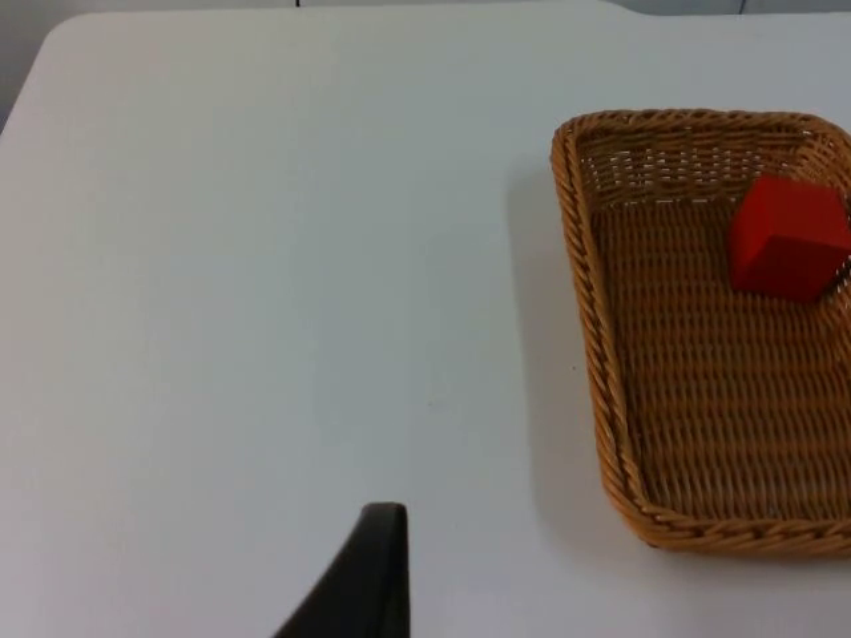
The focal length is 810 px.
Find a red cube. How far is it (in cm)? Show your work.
Pixel: (789, 237)
Edges: (779, 297), (802, 181)
Size in the image = √((802 − 779)² + (297 − 181)²) = 118 px
Physical size ≈ 6.8 cm
Distance = focal length × physical size ÷ size in the image = 810 × 6.8 ÷ 118 = 46.7 cm
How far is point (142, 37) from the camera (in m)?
0.686
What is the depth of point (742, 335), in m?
0.469
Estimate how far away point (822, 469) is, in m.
0.421
